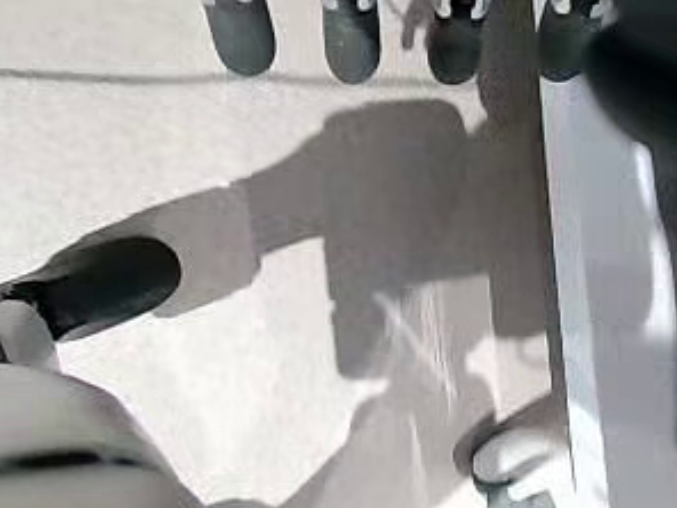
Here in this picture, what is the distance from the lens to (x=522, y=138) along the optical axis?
75.0cm

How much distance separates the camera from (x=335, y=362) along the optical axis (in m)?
0.699

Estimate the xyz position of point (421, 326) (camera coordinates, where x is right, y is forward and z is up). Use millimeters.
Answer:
(87, 725, -75)

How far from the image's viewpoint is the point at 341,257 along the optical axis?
0.703 metres

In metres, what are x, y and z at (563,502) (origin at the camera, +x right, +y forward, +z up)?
(0.208, 0.634, -0.229)

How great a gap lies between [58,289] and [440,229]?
0.365 m

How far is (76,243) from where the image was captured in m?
0.628

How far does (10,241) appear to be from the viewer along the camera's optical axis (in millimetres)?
610

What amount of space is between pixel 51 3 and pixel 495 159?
439 mm

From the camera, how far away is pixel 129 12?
2.129 ft

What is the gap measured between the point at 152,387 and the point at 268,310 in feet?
0.412

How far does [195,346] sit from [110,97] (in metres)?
0.234

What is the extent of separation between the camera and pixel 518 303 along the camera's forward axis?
29.69 inches

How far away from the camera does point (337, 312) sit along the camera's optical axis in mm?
700

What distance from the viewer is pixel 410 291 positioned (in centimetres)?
72.2

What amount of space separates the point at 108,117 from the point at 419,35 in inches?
12.62

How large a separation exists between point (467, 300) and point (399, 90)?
23.1 centimetres

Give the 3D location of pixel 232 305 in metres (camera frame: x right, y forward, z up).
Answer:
(-0.100, 0.670, -0.049)
